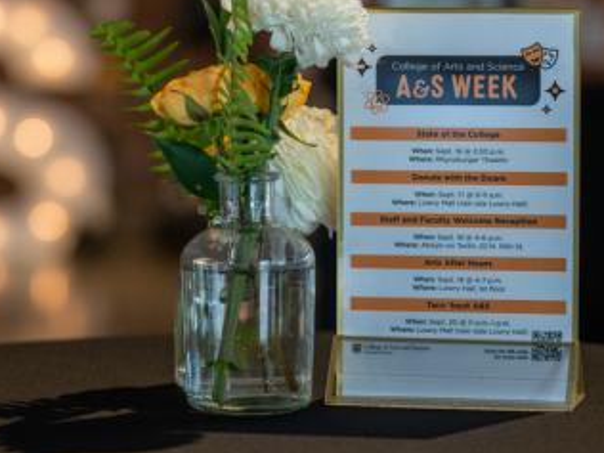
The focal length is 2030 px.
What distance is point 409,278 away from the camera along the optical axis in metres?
2.05

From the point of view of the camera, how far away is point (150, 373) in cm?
227

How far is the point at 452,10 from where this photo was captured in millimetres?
2031

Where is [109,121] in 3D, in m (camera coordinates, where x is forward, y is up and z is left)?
(11.15, 0.58, 1.06)

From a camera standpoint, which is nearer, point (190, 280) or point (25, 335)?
point (190, 280)

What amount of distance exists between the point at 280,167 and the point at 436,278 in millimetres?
195

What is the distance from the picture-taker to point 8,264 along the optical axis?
32.9 ft

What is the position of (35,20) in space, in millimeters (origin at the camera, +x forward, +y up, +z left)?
(10584, 1085, 1398)

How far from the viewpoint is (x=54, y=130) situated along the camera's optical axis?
1054 cm

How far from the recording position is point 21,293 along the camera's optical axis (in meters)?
8.91

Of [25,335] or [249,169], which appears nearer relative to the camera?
[249,169]

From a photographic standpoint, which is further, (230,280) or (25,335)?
(25,335)

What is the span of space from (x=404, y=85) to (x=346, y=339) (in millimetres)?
265

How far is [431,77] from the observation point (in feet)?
6.68

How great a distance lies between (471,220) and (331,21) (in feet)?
0.87

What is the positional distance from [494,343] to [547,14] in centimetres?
33

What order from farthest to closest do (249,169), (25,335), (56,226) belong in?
(56,226) > (25,335) > (249,169)

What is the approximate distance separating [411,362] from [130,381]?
0.33 metres

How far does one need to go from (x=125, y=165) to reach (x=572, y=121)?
923cm

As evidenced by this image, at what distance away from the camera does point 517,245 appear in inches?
79.9

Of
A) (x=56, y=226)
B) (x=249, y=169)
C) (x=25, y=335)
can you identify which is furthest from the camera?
(x=56, y=226)

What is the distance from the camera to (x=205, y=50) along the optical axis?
10.9 metres

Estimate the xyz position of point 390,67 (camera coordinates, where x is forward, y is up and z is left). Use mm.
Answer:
(2041, 159, -89)
